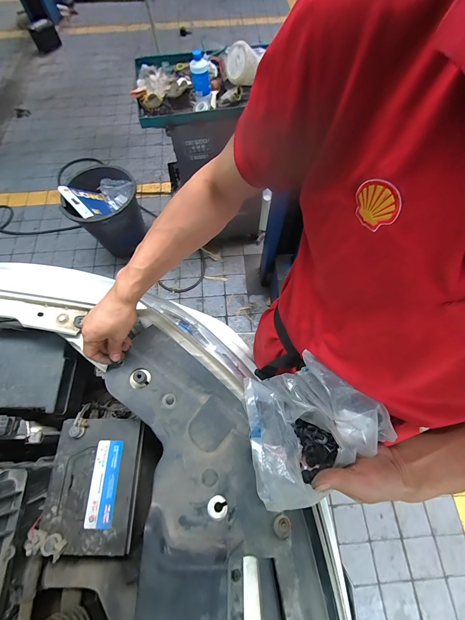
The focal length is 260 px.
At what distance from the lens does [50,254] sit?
1613 mm

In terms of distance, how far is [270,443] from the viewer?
1.085 ft

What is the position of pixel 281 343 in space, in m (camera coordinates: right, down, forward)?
(0.087, 0.060, 0.468)

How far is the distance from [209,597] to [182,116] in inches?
50.59

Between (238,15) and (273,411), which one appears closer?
(273,411)

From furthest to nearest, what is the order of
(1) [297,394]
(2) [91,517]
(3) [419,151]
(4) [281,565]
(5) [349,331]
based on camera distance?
(2) [91,517] > (4) [281,565] > (1) [297,394] > (5) [349,331] > (3) [419,151]

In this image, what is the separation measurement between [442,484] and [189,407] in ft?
1.24

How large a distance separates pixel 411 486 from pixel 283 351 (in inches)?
9.32

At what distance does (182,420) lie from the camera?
48.1 centimetres

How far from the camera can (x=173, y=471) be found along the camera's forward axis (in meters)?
0.46

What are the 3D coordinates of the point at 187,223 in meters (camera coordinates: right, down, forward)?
(-0.070, -0.137, 0.410)

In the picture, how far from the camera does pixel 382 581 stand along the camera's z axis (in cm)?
120.5

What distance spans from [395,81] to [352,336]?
232 millimetres

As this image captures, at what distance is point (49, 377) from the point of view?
0.54m

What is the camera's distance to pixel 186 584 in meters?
0.37

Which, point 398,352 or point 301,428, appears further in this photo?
point 301,428

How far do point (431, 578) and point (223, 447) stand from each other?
5.090 feet

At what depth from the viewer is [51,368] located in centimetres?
54.3

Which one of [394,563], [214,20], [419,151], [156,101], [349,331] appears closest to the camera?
[419,151]

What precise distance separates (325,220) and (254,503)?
1.498 feet

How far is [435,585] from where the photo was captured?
3.896 feet

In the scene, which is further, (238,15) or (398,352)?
(238,15)

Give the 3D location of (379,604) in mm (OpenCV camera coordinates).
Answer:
(653, 1313, 1157)
